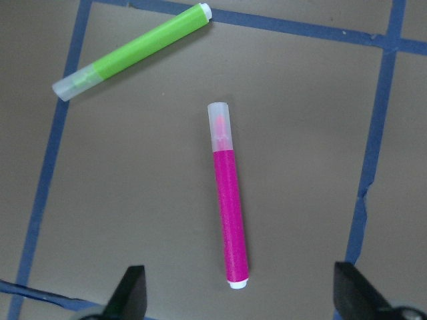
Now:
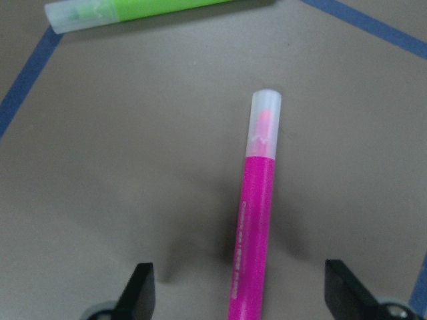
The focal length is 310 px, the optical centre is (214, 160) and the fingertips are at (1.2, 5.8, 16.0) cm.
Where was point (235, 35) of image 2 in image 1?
[188, 64]
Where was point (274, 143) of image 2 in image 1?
[229, 138]
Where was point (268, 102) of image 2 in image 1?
[218, 110]
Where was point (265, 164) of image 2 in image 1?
[225, 155]
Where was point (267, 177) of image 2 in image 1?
[229, 164]
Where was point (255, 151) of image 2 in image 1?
[216, 147]
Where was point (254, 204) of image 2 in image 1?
[224, 187]
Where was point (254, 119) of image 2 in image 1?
[211, 125]
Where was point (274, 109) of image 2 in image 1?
[224, 114]
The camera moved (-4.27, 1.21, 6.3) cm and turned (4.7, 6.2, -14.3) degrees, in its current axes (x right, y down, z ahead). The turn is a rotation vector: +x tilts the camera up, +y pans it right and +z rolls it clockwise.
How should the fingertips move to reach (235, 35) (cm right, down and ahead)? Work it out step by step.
Same point in image 1: (188, 64)
Lens distortion: small
Without the rotation = (188, 64) rotated by (-4.7, -6.2, 14.3) degrees = (176, 83)
Parallax in x = 176 - 235 = -59 px
Pixels from centre = 176 - 214 = -38 px
Depth = (focal length * move right - pixels from centre * move ahead) / parallax = (310 * (-4.27) - (-38) * 6.3) / (-59) = (-1323.7 - (-239.4)) / (-59) = -1084.3 / (-59) = 18.4 cm
Right of the camera = (x - centre x) * depth / focal length = (235 - 214) * 18.4 / 310 = 1.2 cm
Down from the camera = (y - centre y) * depth / focal length = (35 - 160) * 18.4 / 310 = -7.4 cm
From the fingertips = (right, down, depth) - fingertips = (1.2, -7.4, 18.4) - (1.2, 5.8, 16.0) = (0.0, -13.2, 2.4) cm
Between the fingers? no
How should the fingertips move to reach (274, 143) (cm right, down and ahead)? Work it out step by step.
Same point in image 1: (229, 138)
Lens distortion: small
Without the rotation = (229, 138) rotated by (-4.7, -6.2, 14.3) degrees = (198, 163)
Parallax in x = 198 - 274 = -76 px
Pixels from centre = 198 - 214 = -16 px
Depth = (focal length * move right - pixels from centre * move ahead) / parallax = (310 * (-4.27) - (-16) * 6.3) / (-76) = (-1323.7 - (-100.8)) / (-76) = -1222.9 / (-76) = 16.1 cm
Right of the camera = (x - centre x) * depth / focal length = (274 - 214) * 16.1 / 310 = 3.1 cm
Down from the camera = (y - centre y) * depth / focal length = (143 - 160) * 16.1 / 310 = -0.9 cm
From the fingertips = (right, down, depth) - fingertips = (3.1, -0.9, 16.1) - (1.2, 5.8, 16.0) = (1.9, -6.7, 0.1) cm
Between the fingers? no
